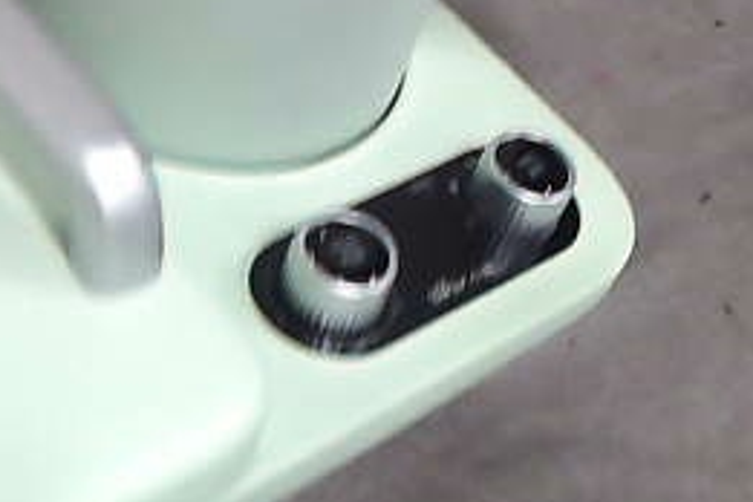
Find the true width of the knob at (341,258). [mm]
32

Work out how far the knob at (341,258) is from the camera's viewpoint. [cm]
38.7

